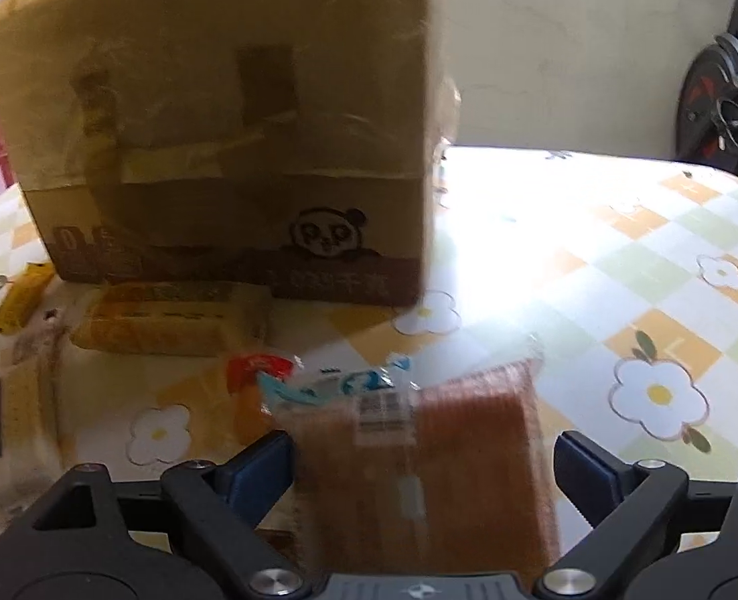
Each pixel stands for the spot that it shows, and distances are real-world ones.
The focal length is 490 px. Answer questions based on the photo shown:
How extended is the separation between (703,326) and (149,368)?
335 millimetres

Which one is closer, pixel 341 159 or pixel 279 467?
pixel 279 467

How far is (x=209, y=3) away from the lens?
19.5 cm

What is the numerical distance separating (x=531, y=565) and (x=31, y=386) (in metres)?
0.268

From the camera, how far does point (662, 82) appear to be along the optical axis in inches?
52.17

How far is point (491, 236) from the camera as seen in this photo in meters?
0.348

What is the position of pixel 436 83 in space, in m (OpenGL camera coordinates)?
(0.032, 0.108, -0.231)

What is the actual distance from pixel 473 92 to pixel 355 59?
1.509m

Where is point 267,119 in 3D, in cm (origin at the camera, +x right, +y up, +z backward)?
(-5.1, 8.8, -23.0)

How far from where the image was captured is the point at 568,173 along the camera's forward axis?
426 mm

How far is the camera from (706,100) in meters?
1.056

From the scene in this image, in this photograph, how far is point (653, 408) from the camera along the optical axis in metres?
0.218

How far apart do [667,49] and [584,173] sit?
4.289 feet

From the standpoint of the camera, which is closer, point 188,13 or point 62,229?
point 188,13

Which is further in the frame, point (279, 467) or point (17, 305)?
point (17, 305)

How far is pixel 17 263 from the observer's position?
1.270ft

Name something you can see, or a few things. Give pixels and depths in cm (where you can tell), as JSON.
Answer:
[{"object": "flower-print tablecloth", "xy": [727, 300], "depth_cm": 27.1}, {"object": "exercise bike", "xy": [734, 92]}]

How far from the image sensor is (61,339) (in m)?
0.300
